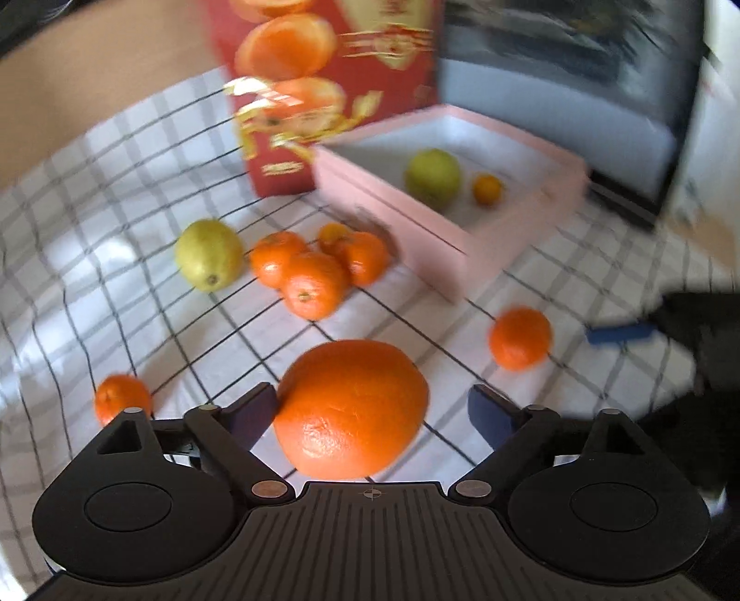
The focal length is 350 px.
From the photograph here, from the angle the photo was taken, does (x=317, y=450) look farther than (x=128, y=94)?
No

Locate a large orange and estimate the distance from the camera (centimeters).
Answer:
(352,409), 11.8 centimeters

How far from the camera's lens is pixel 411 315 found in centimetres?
24.7

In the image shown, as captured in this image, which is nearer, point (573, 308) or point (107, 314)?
point (573, 308)

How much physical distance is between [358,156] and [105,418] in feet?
1.08

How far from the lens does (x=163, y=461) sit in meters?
0.06

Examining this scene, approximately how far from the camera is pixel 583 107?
27.2cm

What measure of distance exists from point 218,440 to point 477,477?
0.205 ft

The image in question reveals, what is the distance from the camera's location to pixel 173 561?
36 millimetres

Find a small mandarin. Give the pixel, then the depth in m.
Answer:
(487, 188), 0.309 m

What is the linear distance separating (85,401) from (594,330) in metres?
0.40

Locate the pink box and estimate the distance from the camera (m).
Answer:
[444,259], 0.230 m

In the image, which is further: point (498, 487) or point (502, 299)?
point (502, 299)

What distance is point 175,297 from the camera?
11.10 inches

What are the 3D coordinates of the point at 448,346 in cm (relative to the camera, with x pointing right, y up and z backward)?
(5.2, -2.9, -22.7)

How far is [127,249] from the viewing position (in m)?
0.27

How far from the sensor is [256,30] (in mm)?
231

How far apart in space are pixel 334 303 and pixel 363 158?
18.7 cm

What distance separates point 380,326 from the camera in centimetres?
24.3

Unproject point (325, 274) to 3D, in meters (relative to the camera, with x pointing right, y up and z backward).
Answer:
(-0.030, 0.019, -0.228)
